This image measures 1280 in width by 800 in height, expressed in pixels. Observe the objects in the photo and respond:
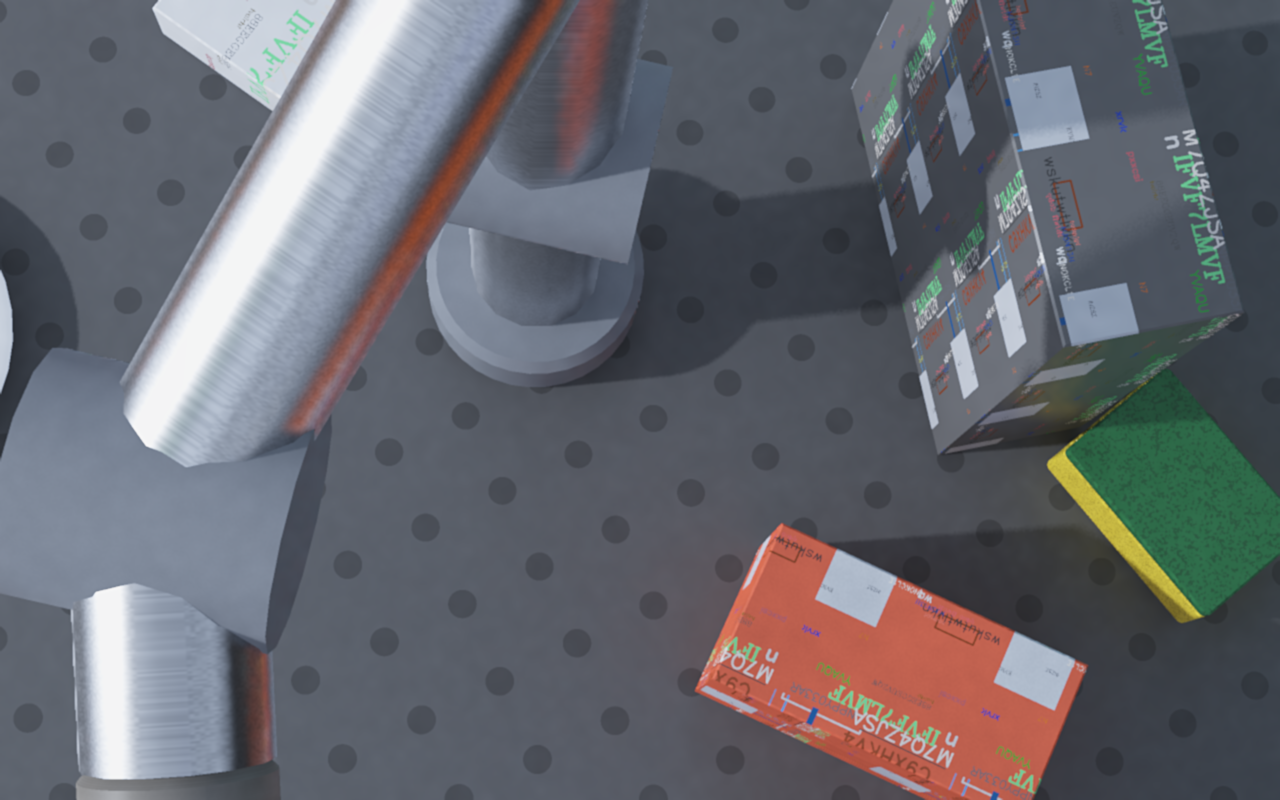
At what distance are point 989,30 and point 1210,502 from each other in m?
0.250

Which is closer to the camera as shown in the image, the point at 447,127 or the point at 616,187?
the point at 447,127

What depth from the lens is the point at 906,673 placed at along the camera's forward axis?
81.4 cm

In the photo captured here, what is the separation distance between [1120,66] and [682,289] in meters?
0.246

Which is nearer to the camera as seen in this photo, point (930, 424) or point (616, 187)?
point (616, 187)

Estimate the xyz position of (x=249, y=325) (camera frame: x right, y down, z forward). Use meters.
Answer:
(-0.096, -0.018, 0.533)

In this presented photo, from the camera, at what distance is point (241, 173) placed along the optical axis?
1.767 ft

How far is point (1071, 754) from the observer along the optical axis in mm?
886

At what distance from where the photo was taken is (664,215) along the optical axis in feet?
3.018

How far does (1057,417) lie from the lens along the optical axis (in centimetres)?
86.9

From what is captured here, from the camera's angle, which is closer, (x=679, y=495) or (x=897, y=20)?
(x=897, y=20)

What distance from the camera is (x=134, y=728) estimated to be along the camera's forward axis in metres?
0.550

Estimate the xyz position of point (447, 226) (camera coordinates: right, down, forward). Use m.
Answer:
(-0.078, -0.070, 0.877)

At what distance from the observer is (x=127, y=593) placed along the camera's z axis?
1.806 feet

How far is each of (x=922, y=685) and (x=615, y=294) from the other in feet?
0.655

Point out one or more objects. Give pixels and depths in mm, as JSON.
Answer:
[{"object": "sponge", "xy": [1173, 497], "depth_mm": 873}]

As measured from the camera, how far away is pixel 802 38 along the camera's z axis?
93.9 cm

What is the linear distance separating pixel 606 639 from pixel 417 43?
41.7 cm
